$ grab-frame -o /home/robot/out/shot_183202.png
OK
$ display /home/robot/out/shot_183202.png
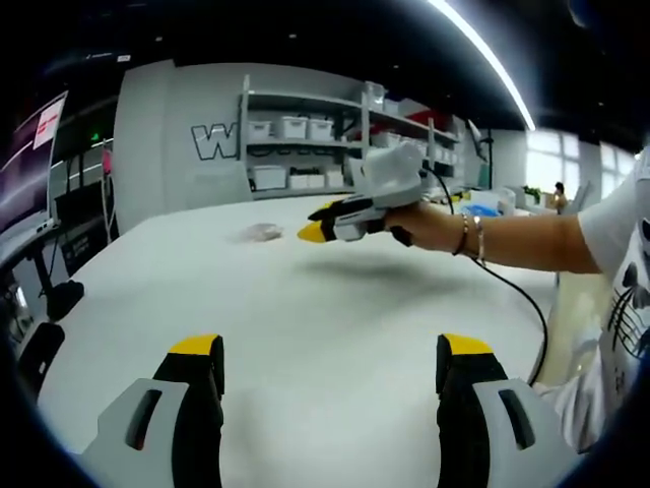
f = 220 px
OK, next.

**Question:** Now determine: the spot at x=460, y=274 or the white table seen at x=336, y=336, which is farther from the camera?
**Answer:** Between the spot at x=460, y=274 and the white table seen at x=336, y=336, the greater distance from the camera belongs to the spot at x=460, y=274.

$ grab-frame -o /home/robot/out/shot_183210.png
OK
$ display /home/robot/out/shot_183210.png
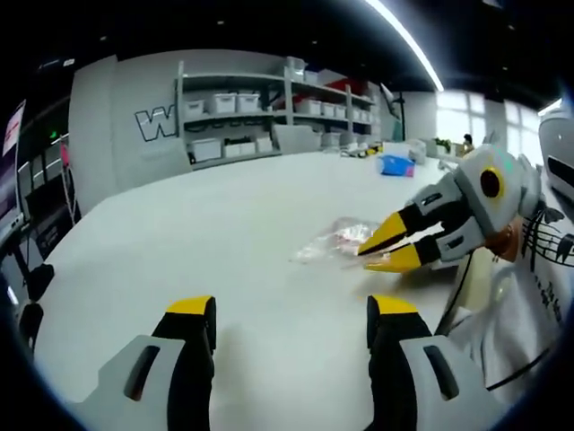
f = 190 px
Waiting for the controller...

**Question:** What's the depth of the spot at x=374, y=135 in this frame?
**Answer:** The spot at x=374, y=135 has a depth from the camera of 396.0 centimeters.

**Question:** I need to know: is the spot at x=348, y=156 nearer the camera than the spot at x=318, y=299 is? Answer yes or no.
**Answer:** No.

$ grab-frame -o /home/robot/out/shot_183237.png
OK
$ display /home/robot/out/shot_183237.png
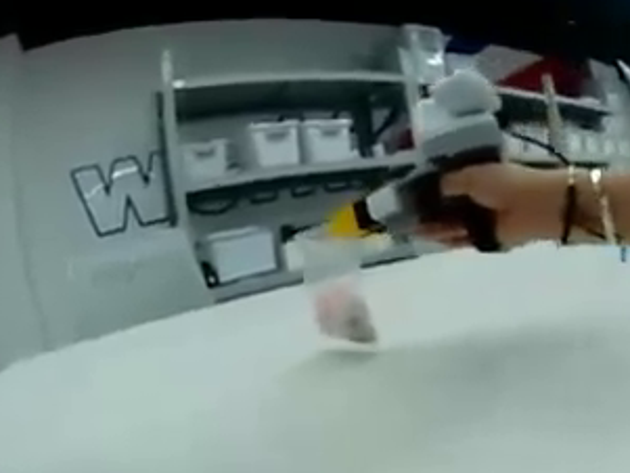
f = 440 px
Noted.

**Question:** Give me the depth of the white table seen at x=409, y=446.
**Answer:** The white table seen at x=409, y=446 sits 22.6 centimeters from the camera.

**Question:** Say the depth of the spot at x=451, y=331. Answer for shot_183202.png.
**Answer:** In camera coordinates, the spot at x=451, y=331 has a depth of 17.2 centimeters.

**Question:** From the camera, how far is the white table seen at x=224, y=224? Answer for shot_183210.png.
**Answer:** The camera sees the white table seen at x=224, y=224 at a depth of 29.7 centimeters.

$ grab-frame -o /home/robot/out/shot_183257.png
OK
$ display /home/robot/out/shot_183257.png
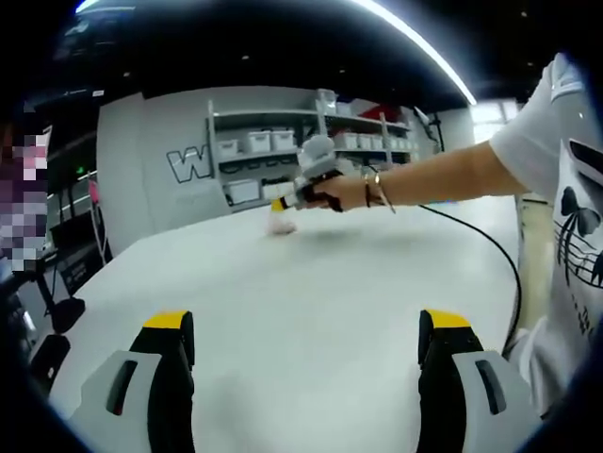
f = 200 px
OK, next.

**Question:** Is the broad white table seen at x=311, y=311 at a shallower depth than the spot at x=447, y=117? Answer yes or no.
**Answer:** Yes.

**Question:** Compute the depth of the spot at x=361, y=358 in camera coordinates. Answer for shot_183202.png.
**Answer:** The range from the camera to the spot at x=361, y=358 is 15.2 centimeters.

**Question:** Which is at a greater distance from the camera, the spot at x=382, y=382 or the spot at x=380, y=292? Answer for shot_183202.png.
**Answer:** Between the spot at x=382, y=382 and the spot at x=380, y=292, the object deeper in the scene is the spot at x=380, y=292.

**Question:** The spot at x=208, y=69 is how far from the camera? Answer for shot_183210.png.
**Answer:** The distance from the camera to the spot at x=208, y=69 is 205.8 centimeters.

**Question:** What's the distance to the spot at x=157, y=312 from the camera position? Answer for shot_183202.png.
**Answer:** The spot at x=157, y=312 is at a depth of 18.1 centimeters.

